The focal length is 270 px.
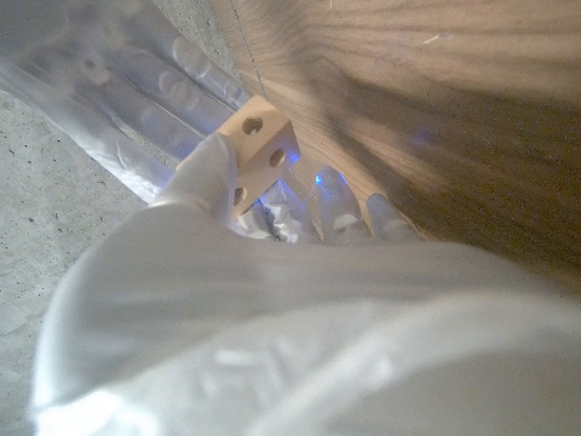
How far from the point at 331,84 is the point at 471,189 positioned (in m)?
0.14

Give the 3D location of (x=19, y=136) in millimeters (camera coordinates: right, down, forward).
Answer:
(-556, -154, 579)

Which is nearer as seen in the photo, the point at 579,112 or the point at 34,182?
the point at 579,112

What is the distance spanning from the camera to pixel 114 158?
0.15m

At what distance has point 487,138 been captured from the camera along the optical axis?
0.10m

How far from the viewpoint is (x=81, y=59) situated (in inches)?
6.19

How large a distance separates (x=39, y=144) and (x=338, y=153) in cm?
67.6

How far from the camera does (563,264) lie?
3.70 inches

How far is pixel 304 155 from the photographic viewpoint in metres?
0.40

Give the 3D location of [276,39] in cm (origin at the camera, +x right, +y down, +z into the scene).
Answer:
(-1.4, -17.3, 28.9)

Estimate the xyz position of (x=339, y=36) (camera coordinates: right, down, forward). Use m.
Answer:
(0.031, -0.104, 0.171)

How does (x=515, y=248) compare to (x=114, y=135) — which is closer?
(x=515, y=248)

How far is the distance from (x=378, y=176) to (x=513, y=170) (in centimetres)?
10.7

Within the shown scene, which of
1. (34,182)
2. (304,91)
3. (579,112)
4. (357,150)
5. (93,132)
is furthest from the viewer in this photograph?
(34,182)

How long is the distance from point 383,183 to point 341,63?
8.1 centimetres

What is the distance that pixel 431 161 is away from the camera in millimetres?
139

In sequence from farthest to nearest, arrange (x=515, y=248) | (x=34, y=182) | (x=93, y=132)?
(x=34, y=182), (x=93, y=132), (x=515, y=248)

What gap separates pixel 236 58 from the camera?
0.59 m

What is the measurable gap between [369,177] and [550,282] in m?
0.13

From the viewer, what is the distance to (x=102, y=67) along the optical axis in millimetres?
163

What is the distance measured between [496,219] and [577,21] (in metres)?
0.07

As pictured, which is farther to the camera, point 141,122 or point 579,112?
point 141,122

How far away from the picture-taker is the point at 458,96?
4.20 inches
